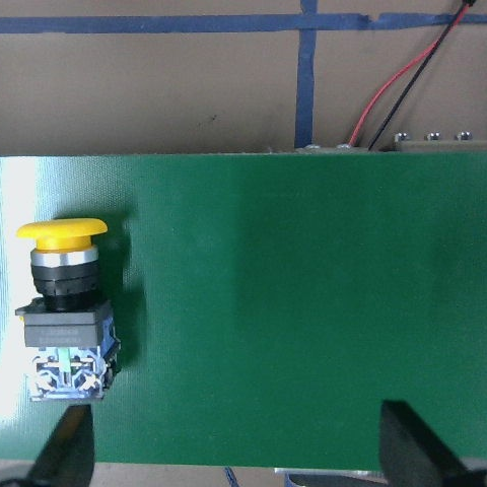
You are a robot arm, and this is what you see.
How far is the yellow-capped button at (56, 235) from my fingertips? Around 10.4 cm to the yellow-capped button at (56, 235).
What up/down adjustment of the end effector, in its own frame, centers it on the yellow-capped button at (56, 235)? You'd move 5.6 cm up.
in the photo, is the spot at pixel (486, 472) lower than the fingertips Yes.
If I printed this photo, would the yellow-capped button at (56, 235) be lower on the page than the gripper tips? No.
